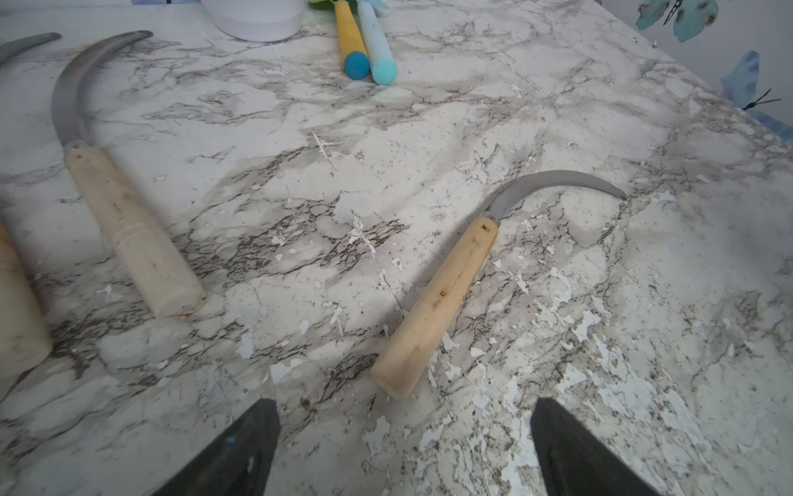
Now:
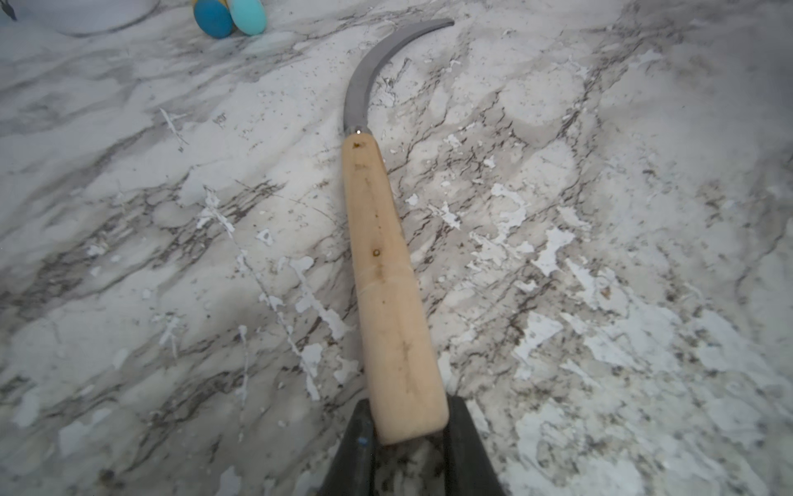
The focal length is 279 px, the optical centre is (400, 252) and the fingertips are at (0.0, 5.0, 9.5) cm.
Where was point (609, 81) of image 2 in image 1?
[637, 208]
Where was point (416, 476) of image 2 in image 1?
[494, 447]
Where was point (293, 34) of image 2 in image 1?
[411, 93]
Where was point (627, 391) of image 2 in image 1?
[619, 427]
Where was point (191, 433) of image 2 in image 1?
[356, 389]
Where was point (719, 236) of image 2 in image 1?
[688, 344]
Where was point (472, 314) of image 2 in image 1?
[532, 355]
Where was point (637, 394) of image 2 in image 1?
[625, 430]
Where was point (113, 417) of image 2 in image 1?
[304, 365]
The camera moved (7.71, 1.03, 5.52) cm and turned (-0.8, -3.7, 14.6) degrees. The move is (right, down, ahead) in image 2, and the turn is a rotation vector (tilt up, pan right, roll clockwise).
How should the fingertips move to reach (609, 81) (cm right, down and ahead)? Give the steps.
Same point in image 1: (637, 208)
Lens distortion: small, but non-square pixels can throw off triangulation
Depth: about 18.7 cm
Right of the camera: about 14.1 cm
Down from the camera: about -10.8 cm
Offset = (right, down, depth) - fingertips = (14.1, -10.8, 18.7) - (0.0, 5.0, 9.5) = (14.1, -15.8, 9.2) cm
Between the fingers? no
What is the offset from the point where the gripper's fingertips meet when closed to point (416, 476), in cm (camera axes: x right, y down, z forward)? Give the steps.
Same point in image 1: (494, 447)
Lens distortion: small
With the camera's turn undone = (494, 447) rotated by (0.8, 3.7, -14.6) degrees = (561, 414)
Shift in x = 561 - 416 = 145 px
Pixels from centre = 561 - 400 = 161 px
Depth = (focal length * move right - pixels from centre * move ahead) / shift = (279 * 7.71 - 161 * 5.52) / 145 = (2151.09 - 888.72) / 145 = 1262.37 / 145 = 8.7 cm
Right of the camera: about 0.5 cm
Down from the camera: about 6.5 cm
Offset = (right, down, depth) - fingertips = (0.5, 6.5, 8.7) - (0.0, 5.0, 9.5) = (0.5, 1.5, -0.8) cm
Between the fingers? yes
